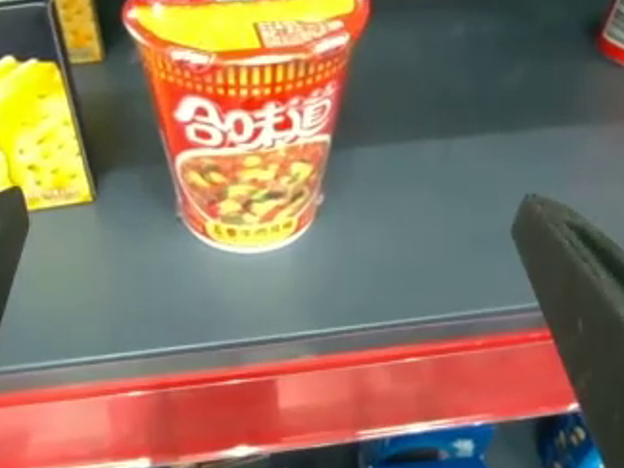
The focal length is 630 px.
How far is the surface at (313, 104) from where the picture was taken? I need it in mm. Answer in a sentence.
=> The depth is 243 mm.
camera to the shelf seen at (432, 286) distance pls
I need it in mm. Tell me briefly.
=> Roughly 289 mm from the viewpoint.
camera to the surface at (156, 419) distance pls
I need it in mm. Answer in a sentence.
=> I'd say 247 mm.
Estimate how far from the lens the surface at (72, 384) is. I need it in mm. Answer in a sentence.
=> Its depth is about 239 mm.
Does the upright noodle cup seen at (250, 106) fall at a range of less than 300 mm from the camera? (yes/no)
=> Yes
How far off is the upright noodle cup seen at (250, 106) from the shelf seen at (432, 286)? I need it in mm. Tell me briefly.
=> Straight line: 119 mm.
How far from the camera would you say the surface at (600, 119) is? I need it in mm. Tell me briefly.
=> Looks like 398 mm.
